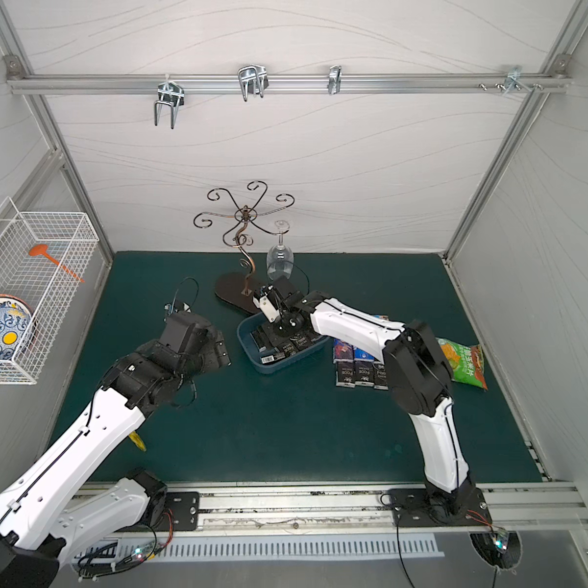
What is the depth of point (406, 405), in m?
0.569
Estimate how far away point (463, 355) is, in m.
0.937
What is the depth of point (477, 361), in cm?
93.6
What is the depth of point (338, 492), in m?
0.790
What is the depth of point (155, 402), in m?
0.498
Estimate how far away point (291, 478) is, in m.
0.796
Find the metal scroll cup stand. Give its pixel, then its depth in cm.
(238, 236), 95.9 cm
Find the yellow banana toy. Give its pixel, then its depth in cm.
(134, 436), 80.1 cm
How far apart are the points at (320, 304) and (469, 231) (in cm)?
74.8
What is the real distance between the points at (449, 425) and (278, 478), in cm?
39.6
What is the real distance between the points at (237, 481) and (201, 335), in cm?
43.7
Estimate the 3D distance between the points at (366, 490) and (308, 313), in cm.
42.9
